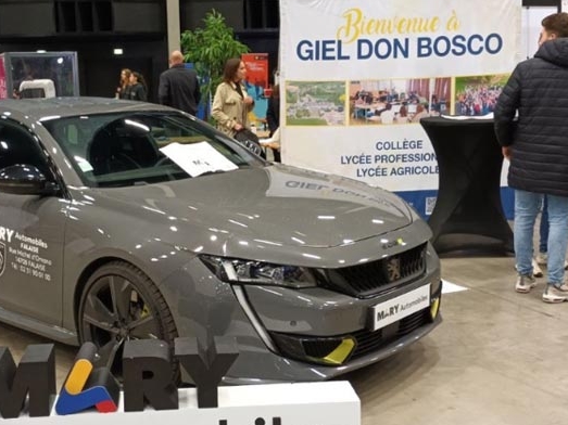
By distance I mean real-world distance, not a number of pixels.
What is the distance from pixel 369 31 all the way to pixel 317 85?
1.80ft

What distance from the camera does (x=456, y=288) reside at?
5235 mm

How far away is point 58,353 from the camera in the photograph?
13.5 feet

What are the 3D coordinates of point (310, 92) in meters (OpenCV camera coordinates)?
(0.19, -0.90, 6.40)

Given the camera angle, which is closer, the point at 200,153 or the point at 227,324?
the point at 227,324

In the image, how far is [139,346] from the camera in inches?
115

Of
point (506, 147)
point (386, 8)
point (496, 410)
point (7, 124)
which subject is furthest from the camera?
point (386, 8)

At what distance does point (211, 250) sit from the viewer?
3226mm

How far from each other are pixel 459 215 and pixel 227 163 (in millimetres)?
2453

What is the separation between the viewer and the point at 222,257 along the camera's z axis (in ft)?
10.5

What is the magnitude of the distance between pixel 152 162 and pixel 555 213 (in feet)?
7.58

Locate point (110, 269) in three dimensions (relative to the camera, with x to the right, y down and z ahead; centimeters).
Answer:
(-71, 23, 345)

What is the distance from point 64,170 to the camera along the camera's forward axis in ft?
12.4

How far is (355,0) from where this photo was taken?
249 inches

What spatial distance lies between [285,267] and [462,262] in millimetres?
2981

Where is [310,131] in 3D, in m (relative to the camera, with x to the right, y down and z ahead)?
(0.20, -0.61, 6.42)

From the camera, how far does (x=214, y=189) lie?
3.80m

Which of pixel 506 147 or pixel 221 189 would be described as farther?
pixel 506 147

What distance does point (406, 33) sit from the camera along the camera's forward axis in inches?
251

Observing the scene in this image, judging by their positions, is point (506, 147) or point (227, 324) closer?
point (227, 324)

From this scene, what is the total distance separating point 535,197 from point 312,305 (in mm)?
2244

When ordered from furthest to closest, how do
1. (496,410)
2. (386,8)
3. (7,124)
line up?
(386,8)
(7,124)
(496,410)

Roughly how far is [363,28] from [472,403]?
141 inches
